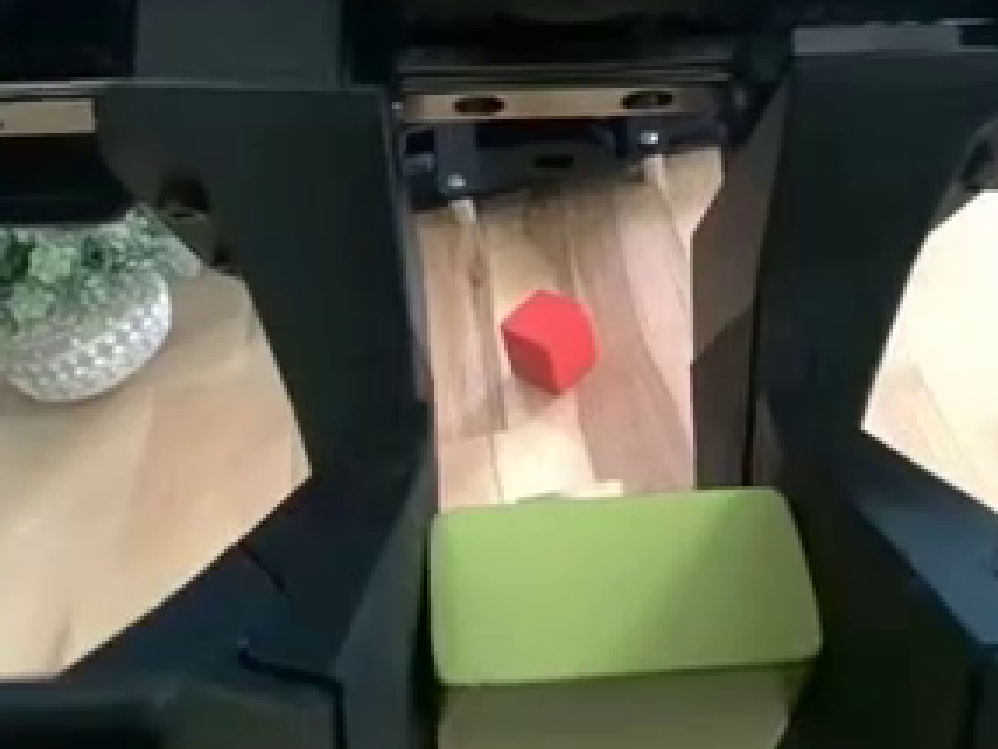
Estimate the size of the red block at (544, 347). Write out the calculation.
Actual size ≈ 4.4 cm
Edges: (516, 376), (583, 309)
Apparent size = √((583 - 516)² + (376 - 309)²) = 95 px
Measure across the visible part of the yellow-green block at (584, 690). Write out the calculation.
Actual size ≈ 2.7 cm
Edges: (451, 699), (800, 676)
Apparent size = √((800 - 451)² + (699 - 676)²) = 350 px
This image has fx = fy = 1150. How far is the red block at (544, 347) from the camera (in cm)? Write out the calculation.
Depth = focal length × actual size / apparent size = 1150 × 4.4 / 95 = 53.3 cm
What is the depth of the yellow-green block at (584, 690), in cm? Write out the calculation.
Depth = focal length × actual size / apparent size = 1150 × 2.7 / 350 = 8.9 cm
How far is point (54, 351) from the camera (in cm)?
55.1
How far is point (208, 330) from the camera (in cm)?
61.3
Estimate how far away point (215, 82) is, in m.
0.123
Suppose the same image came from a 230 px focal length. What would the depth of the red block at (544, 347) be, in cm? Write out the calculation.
Depth = focal length × actual size / apparent size = 230 × 4.4 / 95 = 10.7 cm
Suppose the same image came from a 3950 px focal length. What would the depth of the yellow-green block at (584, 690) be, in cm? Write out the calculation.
Depth = focal length × actual size / apparent size = 3950 × 2.7 / 350 = 30.5 cm
